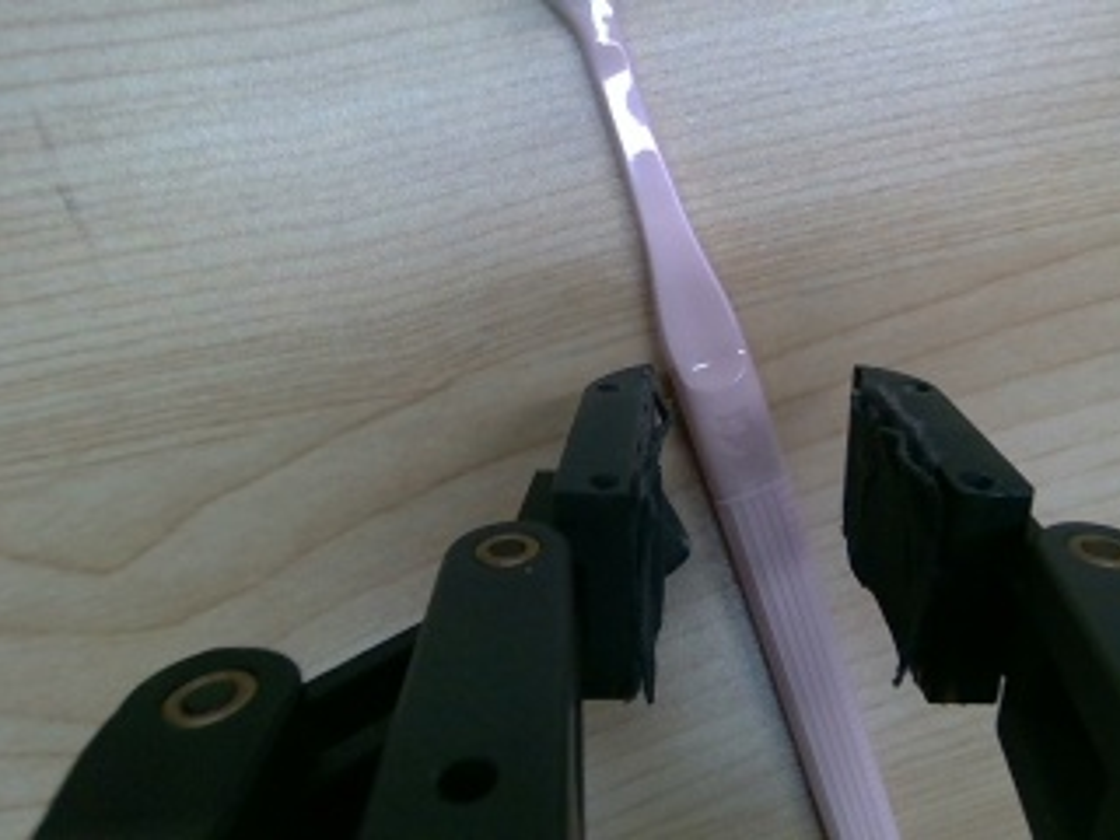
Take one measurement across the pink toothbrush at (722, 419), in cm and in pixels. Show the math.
Real size ≈ 1.3 cm
Opposite edges: (690, 430), (767, 406)
Size in pixels = √((767 − 690)² + (430 − 406)²) = 81 px
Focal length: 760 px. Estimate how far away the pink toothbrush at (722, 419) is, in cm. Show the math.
Distance from the camera = focal length × real size / size in pixels = 760 × 1.3 / 81 = 12.2 cm
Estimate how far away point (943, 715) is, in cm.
13.9
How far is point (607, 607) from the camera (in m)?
0.076
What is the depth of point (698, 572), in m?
0.127
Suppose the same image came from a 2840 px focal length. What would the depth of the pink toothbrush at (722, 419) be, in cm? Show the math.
Distance from the camera = focal length × real size / size in pixels = 2840 × 1.3 / 81 = 45.6 cm
